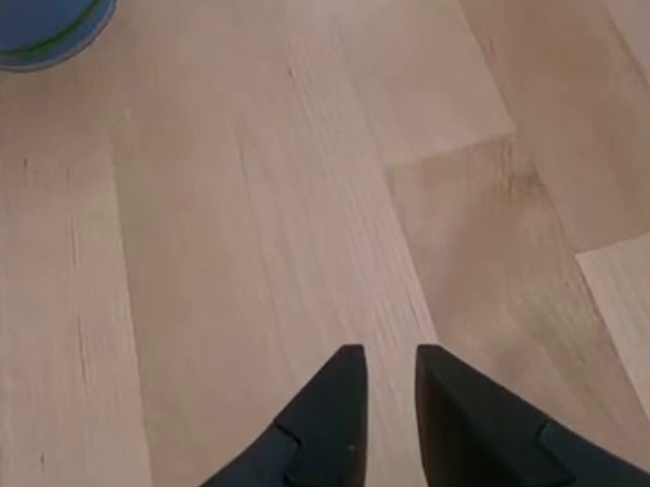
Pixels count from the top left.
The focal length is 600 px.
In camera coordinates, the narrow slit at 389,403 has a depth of 6.7 inches.
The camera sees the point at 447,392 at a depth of 3.2 inches.
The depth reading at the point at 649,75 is 7.9 inches.
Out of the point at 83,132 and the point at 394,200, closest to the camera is the point at 394,200.
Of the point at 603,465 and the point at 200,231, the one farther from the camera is the point at 200,231.
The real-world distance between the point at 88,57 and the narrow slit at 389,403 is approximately 7.3 inches.
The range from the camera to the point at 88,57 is 9.8 inches.
